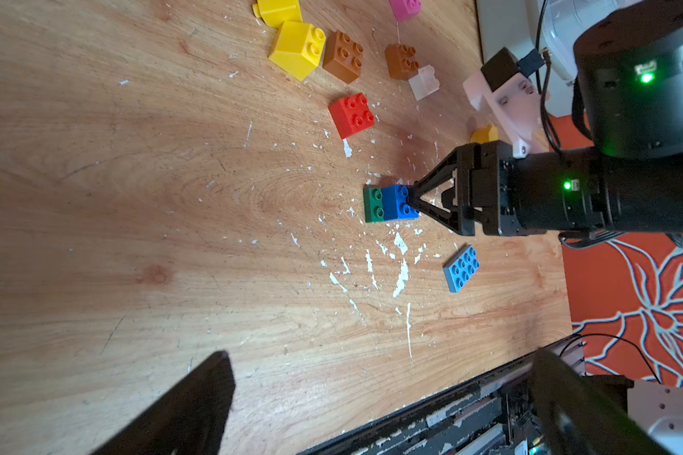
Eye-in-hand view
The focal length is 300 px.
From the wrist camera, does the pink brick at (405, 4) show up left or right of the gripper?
right

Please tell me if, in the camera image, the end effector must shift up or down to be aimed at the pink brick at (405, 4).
up

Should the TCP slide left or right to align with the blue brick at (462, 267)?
right

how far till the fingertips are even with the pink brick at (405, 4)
about 14.4 inches

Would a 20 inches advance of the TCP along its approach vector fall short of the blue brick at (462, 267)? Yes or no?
no

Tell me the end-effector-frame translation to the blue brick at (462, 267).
right by 4.2 inches; down by 6.3 inches; forward by 9.3 inches

